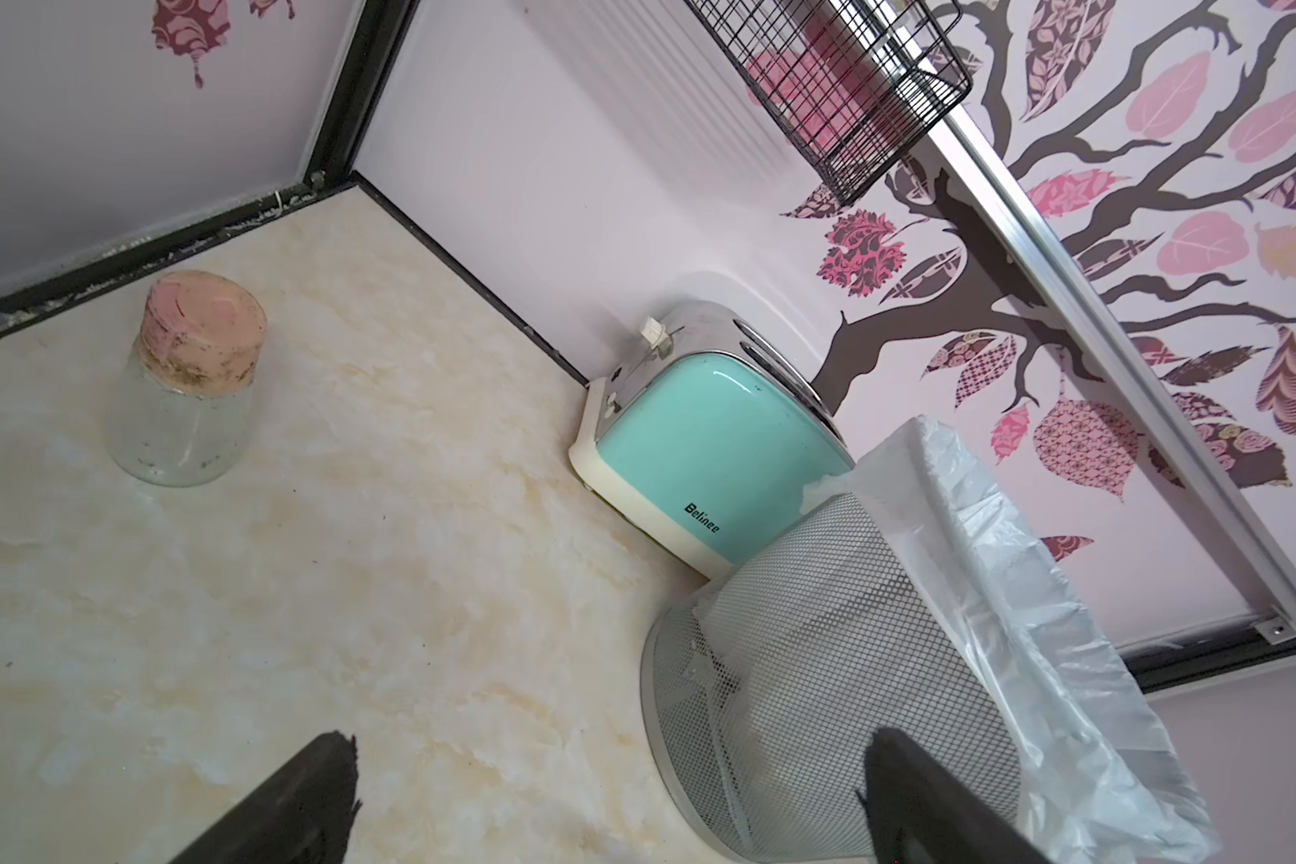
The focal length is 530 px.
Prompt: how big is the empty-looking jar lengthwise
(Unit: cm)
Response: 11.8 centimetres

